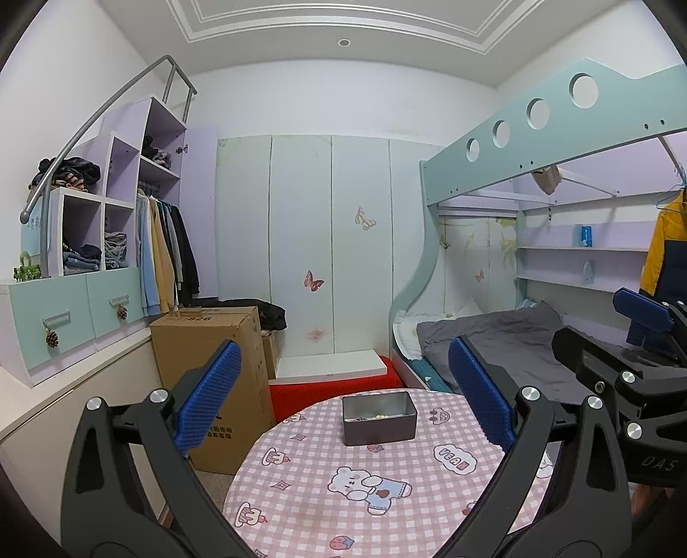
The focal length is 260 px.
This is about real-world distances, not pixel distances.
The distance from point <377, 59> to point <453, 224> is 5 ft.
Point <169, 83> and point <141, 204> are 3 ft apart.
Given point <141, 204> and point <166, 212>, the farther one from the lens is point <166, 212>.
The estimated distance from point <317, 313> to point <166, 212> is 4 ft.
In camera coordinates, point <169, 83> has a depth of 3 ft.
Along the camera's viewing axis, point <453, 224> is 6 ft out.
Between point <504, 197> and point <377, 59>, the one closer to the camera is point <504, 197>.
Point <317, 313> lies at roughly 5 ft from the camera.
